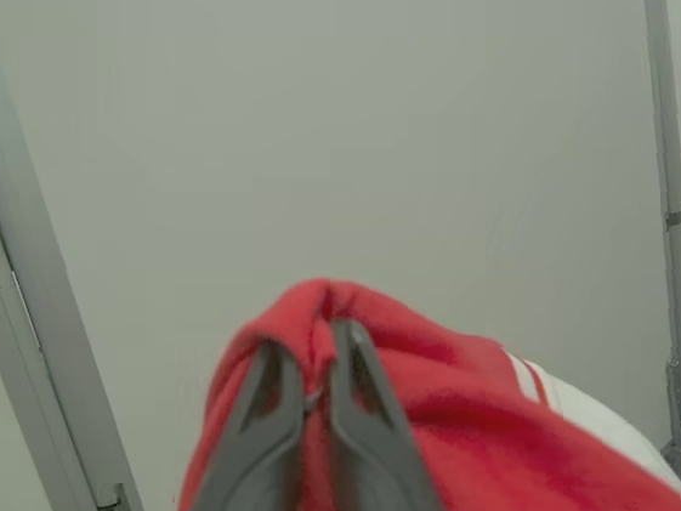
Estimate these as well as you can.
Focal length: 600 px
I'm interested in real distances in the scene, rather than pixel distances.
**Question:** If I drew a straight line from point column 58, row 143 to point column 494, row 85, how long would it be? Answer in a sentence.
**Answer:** Between point column 58, row 143 and point column 494, row 85, the distance is 51.5 centimeters.

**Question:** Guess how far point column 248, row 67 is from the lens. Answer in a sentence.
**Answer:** The z-distance from the camera to point column 248, row 67 is 55.0 centimeters.

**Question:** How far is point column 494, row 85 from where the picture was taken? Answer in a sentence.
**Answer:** Point column 494, row 85 lies at roughly 75.2 centimeters from the camera.

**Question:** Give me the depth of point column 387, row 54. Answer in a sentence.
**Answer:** Point column 387, row 54 appears at a camera distance of 64.8 centimeters.

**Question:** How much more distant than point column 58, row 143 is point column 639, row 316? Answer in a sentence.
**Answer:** The camera's distance to point column 639, row 316 is greater than its distance to point column 58, row 143 by 51.9 centimeters.

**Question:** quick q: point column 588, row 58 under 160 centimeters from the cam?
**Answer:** Yes.

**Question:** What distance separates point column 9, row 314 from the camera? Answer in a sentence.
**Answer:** The camera is separated from point column 9, row 314 by 42.8 centimeters.

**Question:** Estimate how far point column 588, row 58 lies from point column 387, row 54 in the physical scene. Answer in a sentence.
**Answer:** From point column 387, row 54 to point column 588, row 58 it is 38.0 centimeters.

